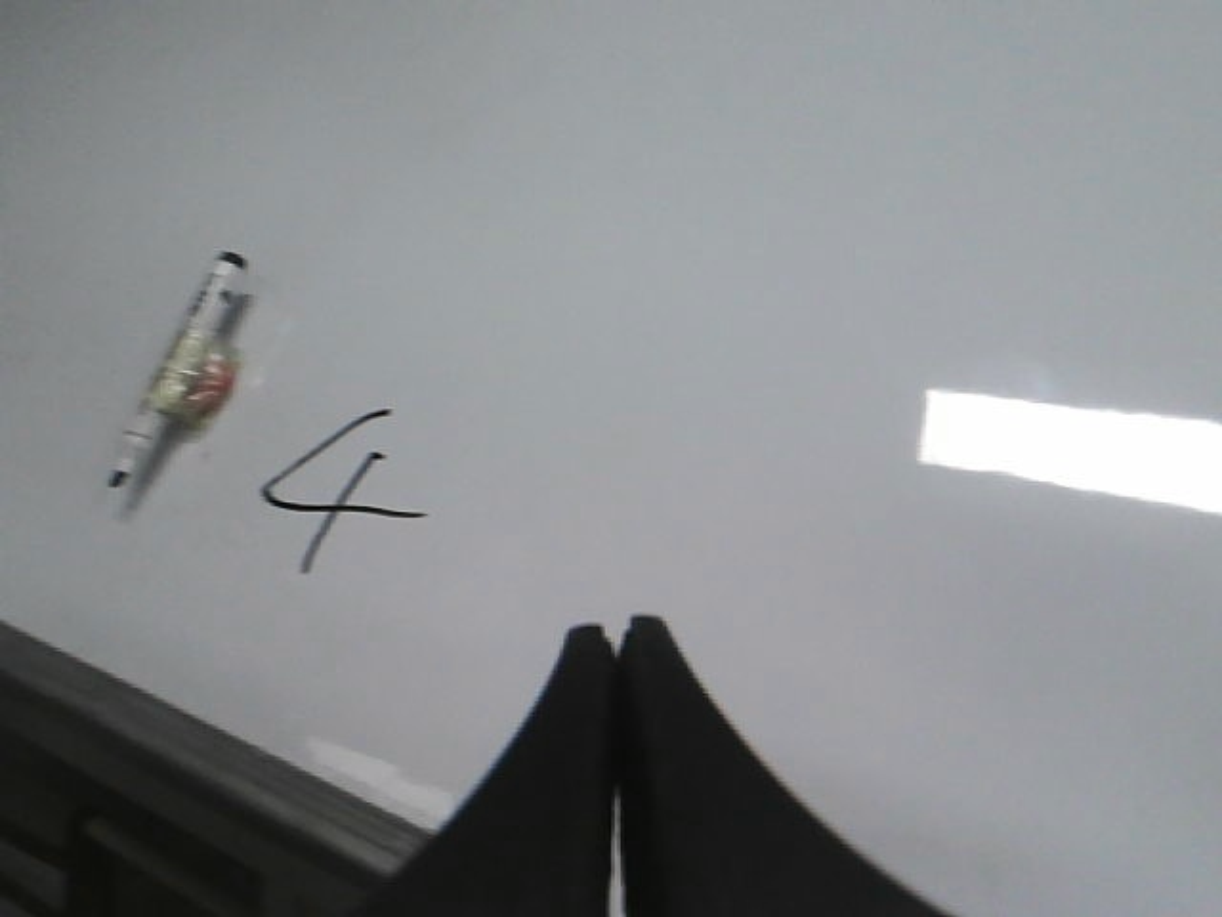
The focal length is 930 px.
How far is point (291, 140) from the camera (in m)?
0.554
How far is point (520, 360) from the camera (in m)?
0.412
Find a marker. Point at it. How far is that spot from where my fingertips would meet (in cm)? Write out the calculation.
Where the fingertips would meet: at (624, 692), depth ≈ 11.7 cm
Marker: at (205, 314), depth ≈ 46.9 cm
Forward = object depth - fingertip depth = 46.9 - 11.7 = 35.2 cm
Right of the fingertips ≈ -20.7 cm
Down from the fingertips ≈ -9.4 cm
Straight-line distance = √(forward² + right² + down²) = √(35.2² + (-20.7)² + (-9.4)²) = 41.9 cm
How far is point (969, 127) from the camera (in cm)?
38.3
